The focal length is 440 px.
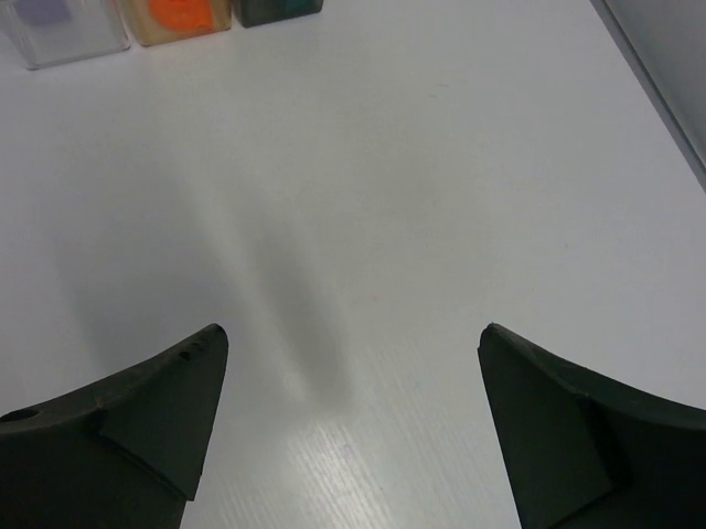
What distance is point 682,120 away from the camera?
46.6cm

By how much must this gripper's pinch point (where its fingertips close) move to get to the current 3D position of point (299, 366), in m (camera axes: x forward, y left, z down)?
(0.159, 0.040, 0.047)

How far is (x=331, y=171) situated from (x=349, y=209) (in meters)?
0.04

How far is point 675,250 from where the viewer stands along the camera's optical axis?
406 mm

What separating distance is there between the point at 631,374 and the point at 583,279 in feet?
0.29

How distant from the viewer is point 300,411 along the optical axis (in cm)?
30.1

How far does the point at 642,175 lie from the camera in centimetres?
41.8

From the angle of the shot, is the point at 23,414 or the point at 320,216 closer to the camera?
the point at 23,414

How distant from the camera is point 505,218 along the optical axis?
1.224 feet

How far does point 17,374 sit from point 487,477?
32.6 cm

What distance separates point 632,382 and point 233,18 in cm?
45.6

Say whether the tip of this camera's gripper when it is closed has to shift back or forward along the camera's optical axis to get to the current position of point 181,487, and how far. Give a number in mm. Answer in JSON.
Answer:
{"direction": "back", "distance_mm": 40}

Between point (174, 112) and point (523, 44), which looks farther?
point (523, 44)

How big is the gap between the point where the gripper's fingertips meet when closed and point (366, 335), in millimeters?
177

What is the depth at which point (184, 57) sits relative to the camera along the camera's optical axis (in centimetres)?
34.0

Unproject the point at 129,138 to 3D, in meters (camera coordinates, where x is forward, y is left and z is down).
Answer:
(0.317, 0.168, -0.095)

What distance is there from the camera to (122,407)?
82 millimetres

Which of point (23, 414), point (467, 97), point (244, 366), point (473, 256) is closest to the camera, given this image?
point (23, 414)

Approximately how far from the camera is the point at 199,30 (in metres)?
0.34

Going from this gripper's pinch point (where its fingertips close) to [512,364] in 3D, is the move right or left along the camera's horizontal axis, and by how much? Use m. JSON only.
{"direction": "right", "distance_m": 0.044}

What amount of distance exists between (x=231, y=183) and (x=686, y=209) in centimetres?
42.9

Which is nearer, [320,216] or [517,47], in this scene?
[320,216]

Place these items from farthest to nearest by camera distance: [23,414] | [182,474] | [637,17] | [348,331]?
1. [637,17]
2. [348,331]
3. [182,474]
4. [23,414]

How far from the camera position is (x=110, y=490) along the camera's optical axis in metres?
0.08

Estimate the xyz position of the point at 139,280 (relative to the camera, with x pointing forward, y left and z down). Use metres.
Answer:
(0.297, 0.151, 0.009)

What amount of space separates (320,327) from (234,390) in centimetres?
7.3

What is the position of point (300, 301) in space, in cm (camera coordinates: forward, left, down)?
(31.8, 4.2, 2.5)
